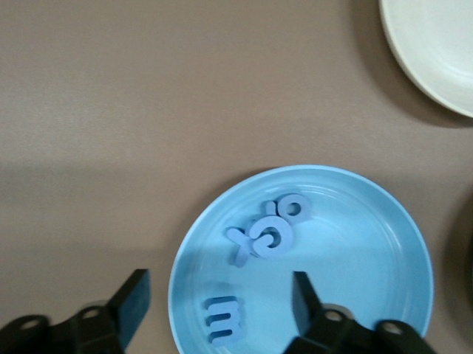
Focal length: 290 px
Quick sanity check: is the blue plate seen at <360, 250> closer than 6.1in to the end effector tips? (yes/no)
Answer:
Yes
